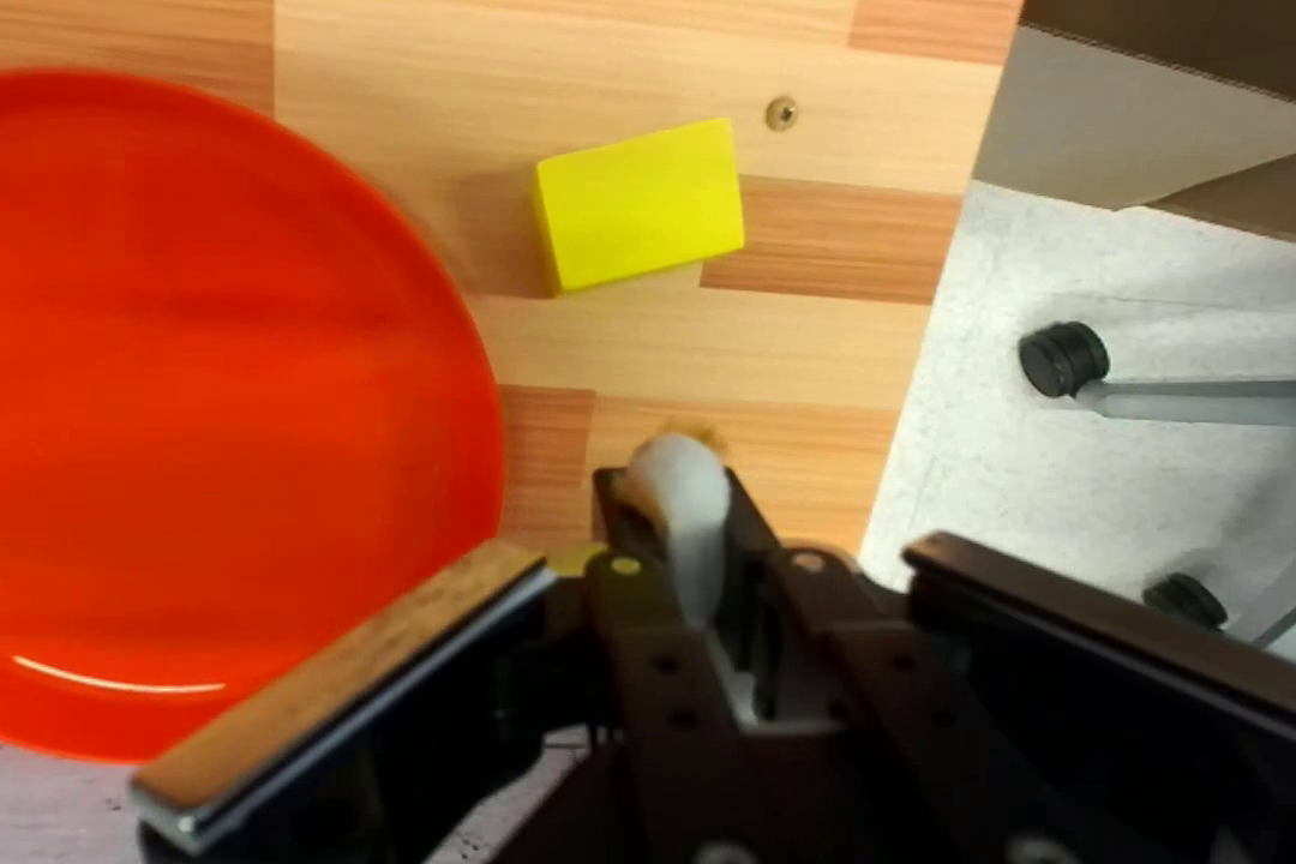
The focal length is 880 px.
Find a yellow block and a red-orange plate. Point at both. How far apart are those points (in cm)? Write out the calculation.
Yellow block: pixel (637, 199), depth ≈ 18.0 cm
Red-orange plate: pixel (130, 427), depth ≈ 22.5 cm
Gap in the image plane ≈ 13.2 cm
Depth gap = 22.5 - 18.0 = 4.5 cm
Distance = sqrt(gap in the image plane^2 + depth gap^2) = sqrt(13.2^2 + 4.5^2) = 13.9 cm
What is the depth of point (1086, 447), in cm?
92.7
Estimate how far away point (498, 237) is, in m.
0.213
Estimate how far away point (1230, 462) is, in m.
0.951
